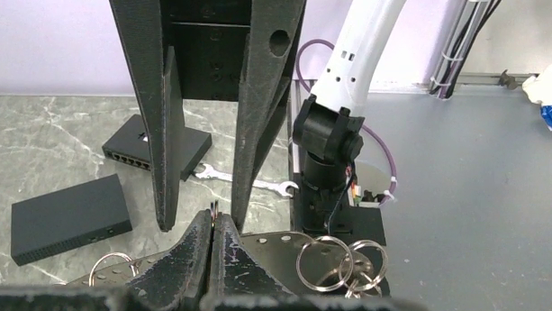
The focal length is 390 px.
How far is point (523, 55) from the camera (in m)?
0.782
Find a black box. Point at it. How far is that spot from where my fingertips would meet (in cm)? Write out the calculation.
Where the fingertips would meet: pixel (216, 219), depth ≈ 14.9 cm
Black box: pixel (77, 215), depth ≈ 55.1 cm
Ahead = object depth − fingertip depth = 55.1 − 14.9 = 40.2 cm
Right of the fingertips ≈ -21.3 cm
Down from the fingertips ≈ 4.2 cm
Total distance = √(ahead² + right² + down²) = √(40.2² + (-21.3)² + 4.2²) = 45.7 cm
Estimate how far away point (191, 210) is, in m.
0.583
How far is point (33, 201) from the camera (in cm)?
57.2
